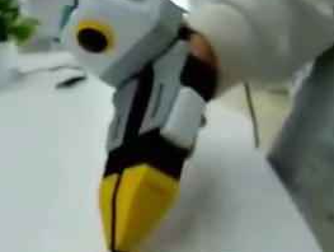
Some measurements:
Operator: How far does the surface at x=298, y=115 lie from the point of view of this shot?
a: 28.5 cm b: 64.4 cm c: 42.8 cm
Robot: a
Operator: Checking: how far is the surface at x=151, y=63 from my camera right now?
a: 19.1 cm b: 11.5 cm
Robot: a
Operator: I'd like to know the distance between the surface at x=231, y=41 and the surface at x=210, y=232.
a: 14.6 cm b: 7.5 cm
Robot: a
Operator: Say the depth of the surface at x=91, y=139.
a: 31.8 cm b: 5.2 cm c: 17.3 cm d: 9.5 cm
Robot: a
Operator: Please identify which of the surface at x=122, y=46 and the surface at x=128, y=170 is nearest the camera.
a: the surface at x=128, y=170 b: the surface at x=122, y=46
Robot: a
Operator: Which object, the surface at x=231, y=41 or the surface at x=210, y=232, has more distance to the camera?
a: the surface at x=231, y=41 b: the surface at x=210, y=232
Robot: a
